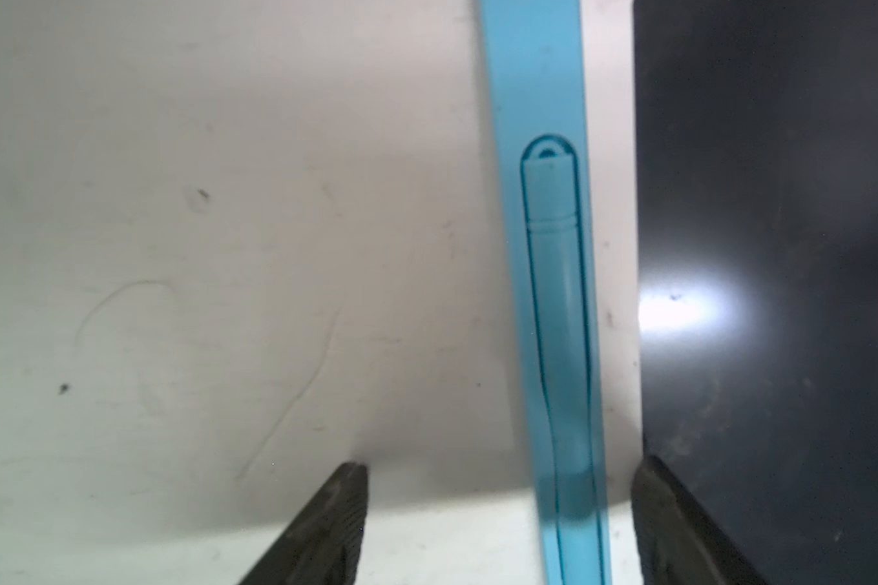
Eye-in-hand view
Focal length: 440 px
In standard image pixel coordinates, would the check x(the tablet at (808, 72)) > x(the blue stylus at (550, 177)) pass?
Yes
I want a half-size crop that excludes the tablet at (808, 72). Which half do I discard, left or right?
Right
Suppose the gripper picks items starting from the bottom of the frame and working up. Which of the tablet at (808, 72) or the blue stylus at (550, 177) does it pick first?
The blue stylus
